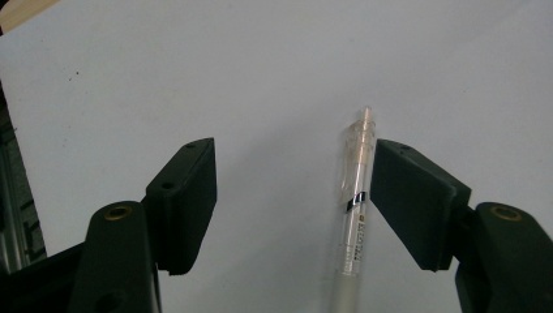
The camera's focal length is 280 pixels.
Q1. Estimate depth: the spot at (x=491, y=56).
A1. 17.7 cm

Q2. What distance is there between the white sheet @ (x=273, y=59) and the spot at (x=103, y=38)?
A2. 15.7 cm

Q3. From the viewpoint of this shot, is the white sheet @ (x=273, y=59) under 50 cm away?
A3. yes

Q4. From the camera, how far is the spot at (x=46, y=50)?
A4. 25.0 cm

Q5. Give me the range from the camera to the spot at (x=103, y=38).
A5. 24.5 cm

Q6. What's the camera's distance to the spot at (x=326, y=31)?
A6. 20.6 cm

